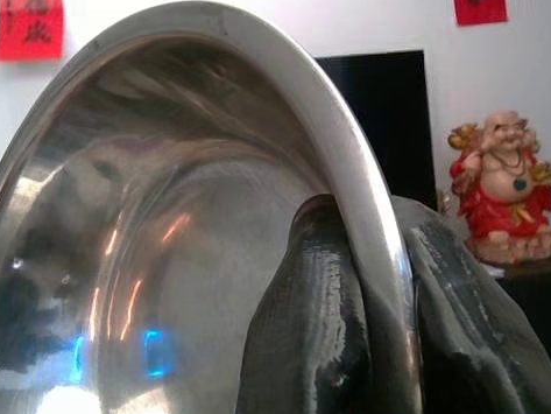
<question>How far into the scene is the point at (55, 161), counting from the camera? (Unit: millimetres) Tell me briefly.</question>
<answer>Measured from the camera, the point at (55, 161) is 163 millimetres away.</answer>
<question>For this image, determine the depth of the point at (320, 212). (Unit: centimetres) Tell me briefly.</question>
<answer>The point at (320, 212) appears at a camera distance of 7.4 centimetres.</answer>
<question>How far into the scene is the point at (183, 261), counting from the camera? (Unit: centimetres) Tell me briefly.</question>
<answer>From the viewpoint of this photo, the point at (183, 261) is 15.5 centimetres away.</answer>
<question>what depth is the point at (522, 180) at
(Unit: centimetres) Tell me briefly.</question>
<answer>Relative to the camera, the point at (522, 180) sits at a depth of 118.5 centimetres.</answer>
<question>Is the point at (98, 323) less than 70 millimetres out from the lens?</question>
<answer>no</answer>
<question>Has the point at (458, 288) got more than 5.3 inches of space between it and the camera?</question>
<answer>no</answer>
